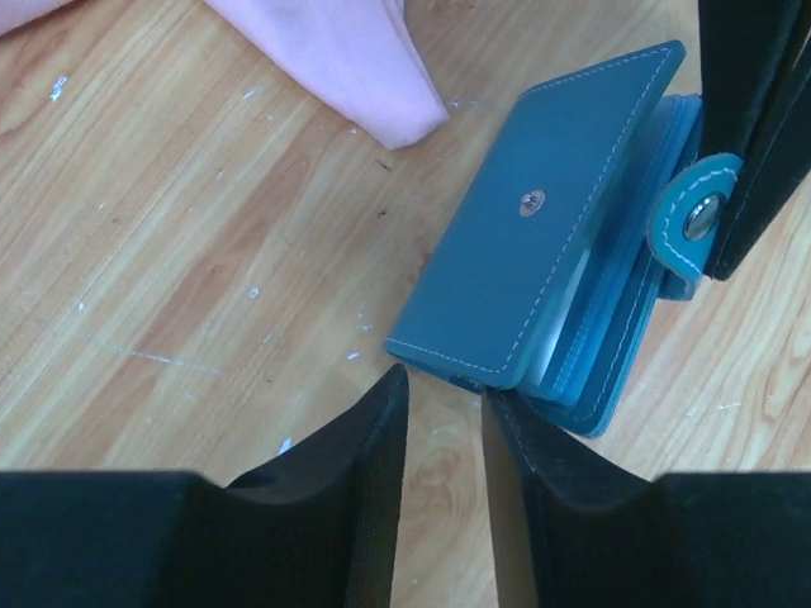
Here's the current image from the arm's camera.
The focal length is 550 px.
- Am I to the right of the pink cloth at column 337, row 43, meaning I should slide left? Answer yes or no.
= Yes
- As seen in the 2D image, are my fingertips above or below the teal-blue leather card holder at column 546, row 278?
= Below
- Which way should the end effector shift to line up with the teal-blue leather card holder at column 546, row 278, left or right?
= right
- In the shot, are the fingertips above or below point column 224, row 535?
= Above
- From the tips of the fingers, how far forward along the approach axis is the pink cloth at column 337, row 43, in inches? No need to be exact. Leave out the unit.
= 5
